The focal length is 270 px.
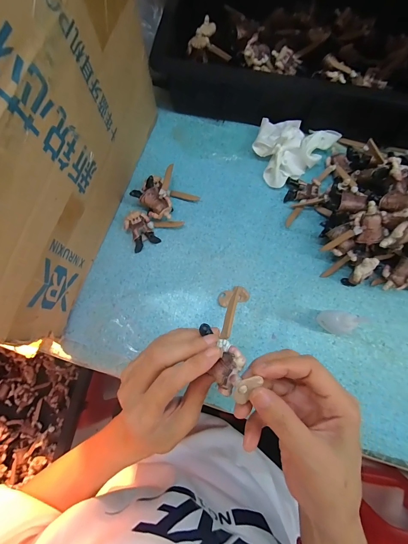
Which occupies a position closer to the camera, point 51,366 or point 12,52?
point 12,52

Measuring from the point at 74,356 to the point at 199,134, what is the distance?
37.4 cm

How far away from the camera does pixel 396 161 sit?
335 mm

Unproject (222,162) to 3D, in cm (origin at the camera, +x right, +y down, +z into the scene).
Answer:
(2.9, -16.9, 42.0)

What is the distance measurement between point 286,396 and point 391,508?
3.979ft

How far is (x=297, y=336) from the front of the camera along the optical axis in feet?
1.198

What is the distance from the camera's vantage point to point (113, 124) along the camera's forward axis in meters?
0.312

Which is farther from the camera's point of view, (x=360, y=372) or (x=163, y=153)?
(x=163, y=153)

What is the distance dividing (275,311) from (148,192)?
0.238 m

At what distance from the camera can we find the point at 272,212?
0.400 meters

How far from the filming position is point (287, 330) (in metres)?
0.366

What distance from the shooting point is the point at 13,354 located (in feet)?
2.002

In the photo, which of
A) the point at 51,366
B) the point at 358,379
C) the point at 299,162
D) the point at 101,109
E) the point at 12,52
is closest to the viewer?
the point at 12,52

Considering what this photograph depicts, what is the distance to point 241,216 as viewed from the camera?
399mm

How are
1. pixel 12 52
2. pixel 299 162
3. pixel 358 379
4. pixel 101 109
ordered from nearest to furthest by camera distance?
pixel 12 52, pixel 101 109, pixel 358 379, pixel 299 162

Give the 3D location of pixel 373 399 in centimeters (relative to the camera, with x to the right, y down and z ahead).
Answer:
(21.8, 16.3, 34.8)

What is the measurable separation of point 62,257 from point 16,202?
9.8 cm

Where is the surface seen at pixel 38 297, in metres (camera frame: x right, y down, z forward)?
(-0.167, 0.025, 0.274)

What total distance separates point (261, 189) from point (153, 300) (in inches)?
8.99

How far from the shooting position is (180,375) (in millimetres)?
186

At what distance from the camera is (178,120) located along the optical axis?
43.6 centimetres

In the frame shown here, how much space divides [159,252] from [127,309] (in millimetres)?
91
